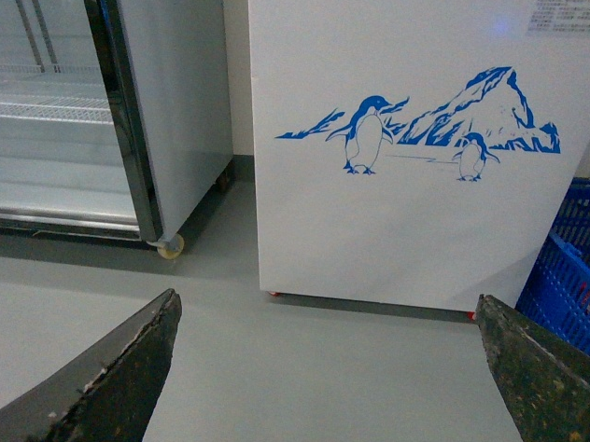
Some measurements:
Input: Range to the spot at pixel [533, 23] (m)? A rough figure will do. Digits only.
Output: 0.47
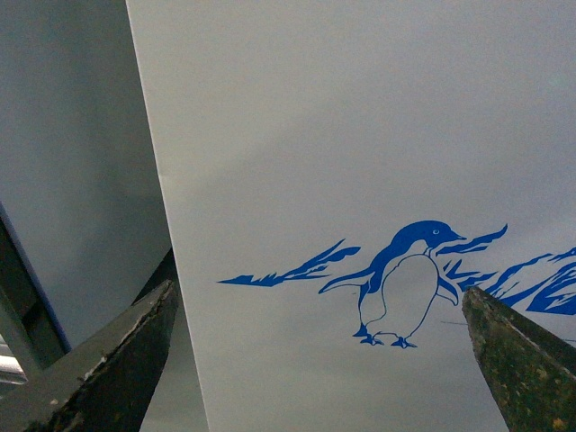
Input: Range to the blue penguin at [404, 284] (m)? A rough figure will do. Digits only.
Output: 0.27
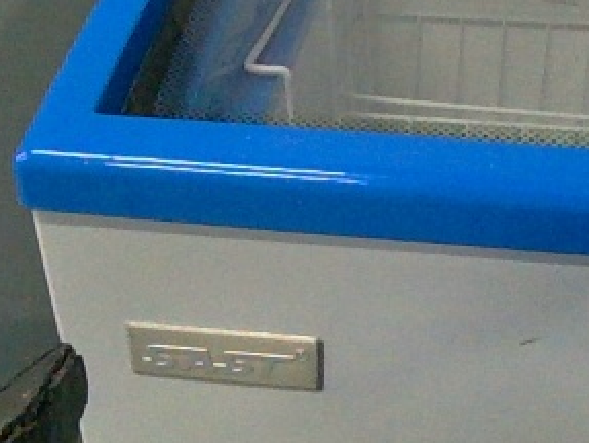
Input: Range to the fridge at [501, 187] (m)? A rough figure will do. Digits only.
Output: 0.24
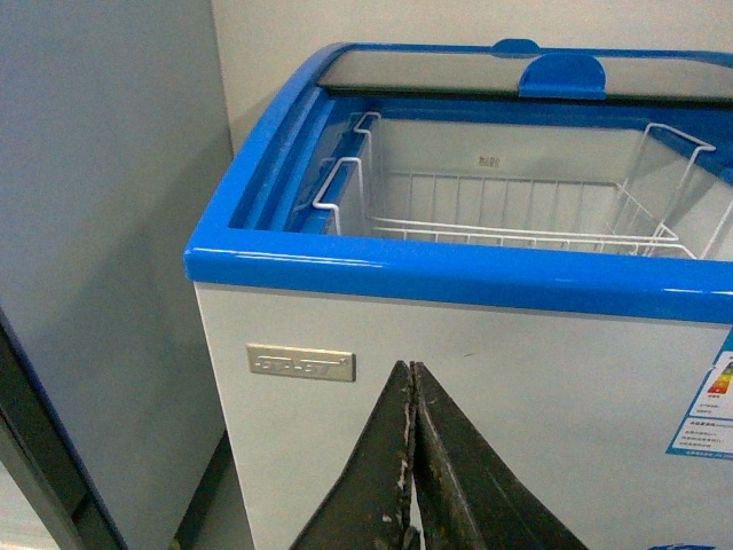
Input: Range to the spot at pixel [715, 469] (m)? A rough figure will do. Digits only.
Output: 0.30
